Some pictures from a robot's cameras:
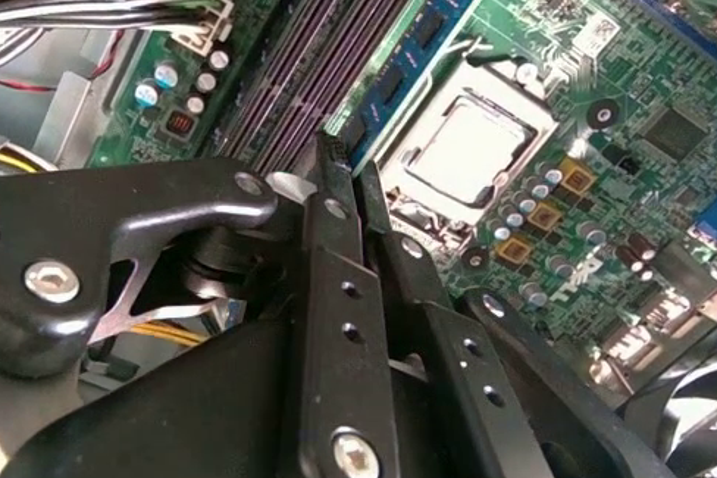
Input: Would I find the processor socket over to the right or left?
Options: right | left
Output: right
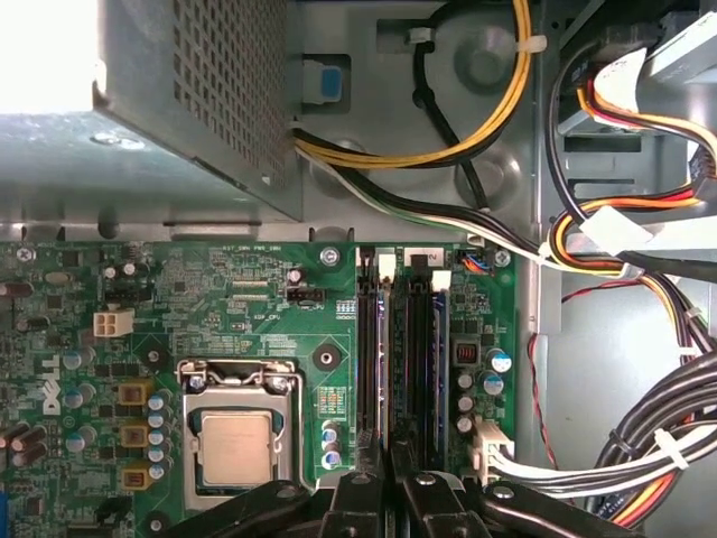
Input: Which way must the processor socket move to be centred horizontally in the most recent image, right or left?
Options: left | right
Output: right
